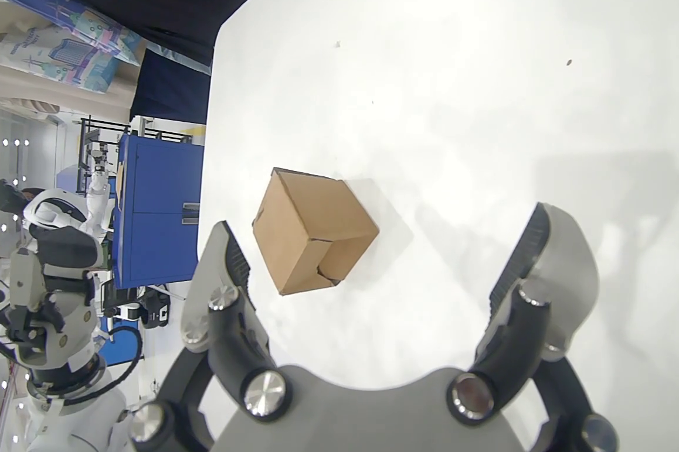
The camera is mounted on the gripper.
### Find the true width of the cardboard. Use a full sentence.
To grasp the cardboard, the gripper must open about 108 mm.

